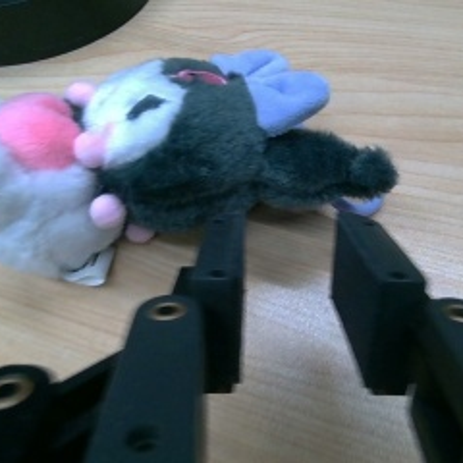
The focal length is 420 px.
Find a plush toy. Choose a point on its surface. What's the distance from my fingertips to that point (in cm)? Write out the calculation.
Where the fingertips would meet: pixel (289, 255), depth ≈ 11.2 cm
Plush toy: pixel (172, 145), depth ≈ 12.1 cm
Ahead = object depth - fingertip depth = 12.1 - 11.2 = 0.9 cm
Right of the fingertips ≈ -3.3 cm
Down from the fingertips ≈ -3.1 cm
Total distance = √(ahead² + right² + down²) = √(0.9² + (-3.3)² + (-3.1)²) = 4.6 cm
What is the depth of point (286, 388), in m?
0.121
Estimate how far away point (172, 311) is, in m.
0.072
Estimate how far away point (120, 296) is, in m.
0.141
